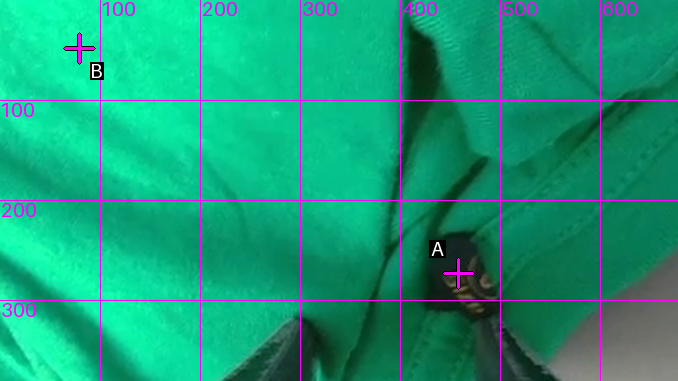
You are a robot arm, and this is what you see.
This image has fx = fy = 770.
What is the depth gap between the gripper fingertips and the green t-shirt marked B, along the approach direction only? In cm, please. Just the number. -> 4.0
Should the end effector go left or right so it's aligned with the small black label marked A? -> right
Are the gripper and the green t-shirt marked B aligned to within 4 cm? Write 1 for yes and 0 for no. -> 0
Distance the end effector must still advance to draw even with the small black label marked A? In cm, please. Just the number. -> 0.5
